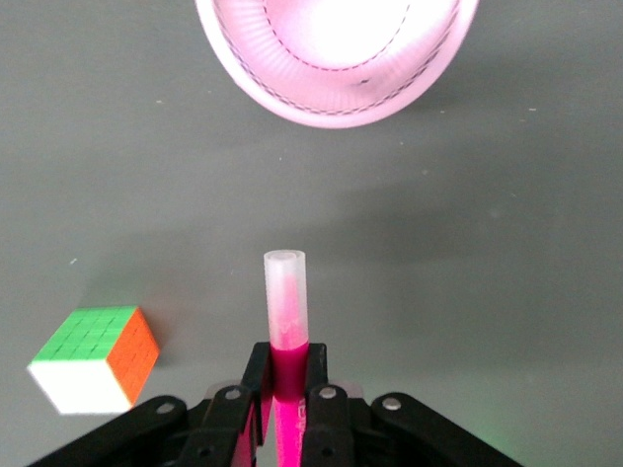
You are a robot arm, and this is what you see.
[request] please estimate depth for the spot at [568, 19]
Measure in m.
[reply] 0.202 m
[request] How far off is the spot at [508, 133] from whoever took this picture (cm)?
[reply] 23.6 cm
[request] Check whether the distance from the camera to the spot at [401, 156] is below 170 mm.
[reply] no
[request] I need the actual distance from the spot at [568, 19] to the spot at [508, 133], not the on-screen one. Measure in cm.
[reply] 6.4 cm
